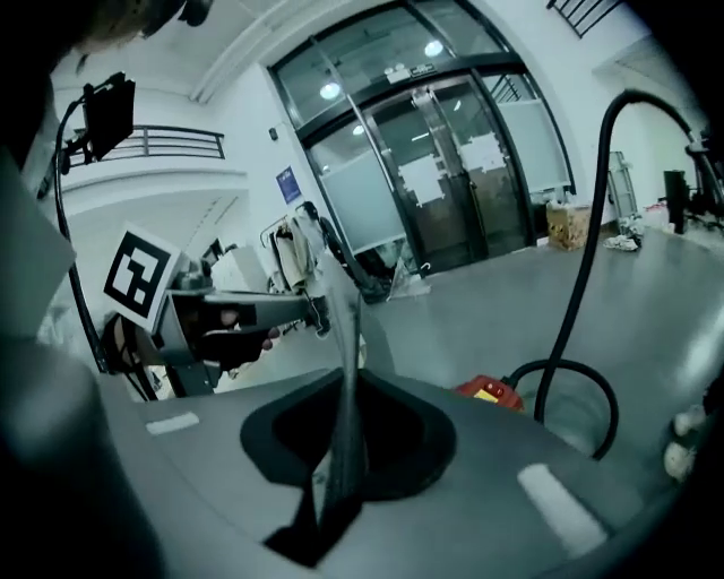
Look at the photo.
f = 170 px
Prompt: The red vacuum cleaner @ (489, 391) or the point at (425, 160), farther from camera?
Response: The point at (425, 160) sits farther back.

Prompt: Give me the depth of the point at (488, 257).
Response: Roughly 2.00 m from the viewpoint.

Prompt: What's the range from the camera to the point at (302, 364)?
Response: The point at (302, 364) sits about 1.64 m away.

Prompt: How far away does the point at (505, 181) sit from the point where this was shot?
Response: The camera is 1.56 m from the point at (505, 181).

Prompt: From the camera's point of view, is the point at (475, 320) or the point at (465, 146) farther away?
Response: The point at (465, 146) sits farther back.

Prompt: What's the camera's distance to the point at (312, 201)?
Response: About 2.09 m from the camera.

